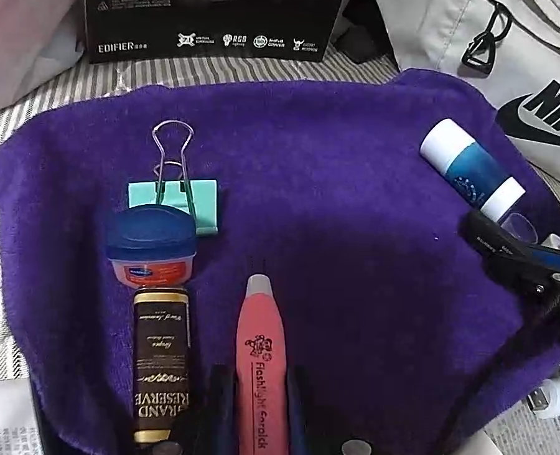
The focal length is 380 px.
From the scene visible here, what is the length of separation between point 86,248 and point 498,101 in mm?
336

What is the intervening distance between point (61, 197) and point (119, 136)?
48 mm

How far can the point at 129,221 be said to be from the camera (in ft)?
0.448

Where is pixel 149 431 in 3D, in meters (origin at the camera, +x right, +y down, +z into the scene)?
(-0.045, 0.070, 0.113)

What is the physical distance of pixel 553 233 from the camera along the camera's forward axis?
0.213 m

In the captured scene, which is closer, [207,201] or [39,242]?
[39,242]

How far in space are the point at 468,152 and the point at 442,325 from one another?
0.399ft

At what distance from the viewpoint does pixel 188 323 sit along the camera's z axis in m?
0.146

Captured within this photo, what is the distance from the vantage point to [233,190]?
204 millimetres

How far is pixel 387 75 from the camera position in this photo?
0.366 m

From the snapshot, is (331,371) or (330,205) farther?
(330,205)

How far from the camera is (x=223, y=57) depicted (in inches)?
12.15

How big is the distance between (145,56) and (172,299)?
0.229 meters

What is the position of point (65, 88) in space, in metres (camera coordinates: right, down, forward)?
(-0.161, -0.112, 0.246)

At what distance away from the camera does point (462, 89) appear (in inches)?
11.21

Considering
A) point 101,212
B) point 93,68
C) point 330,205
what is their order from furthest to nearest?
point 93,68 > point 330,205 > point 101,212

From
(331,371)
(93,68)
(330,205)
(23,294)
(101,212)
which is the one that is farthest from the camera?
(93,68)

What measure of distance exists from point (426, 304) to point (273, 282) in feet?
0.268

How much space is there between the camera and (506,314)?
0.196 m

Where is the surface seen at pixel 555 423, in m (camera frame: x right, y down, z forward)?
(0.168, 0.108, 0.162)

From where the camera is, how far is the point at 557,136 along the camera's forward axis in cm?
29.2

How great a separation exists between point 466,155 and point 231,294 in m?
0.180
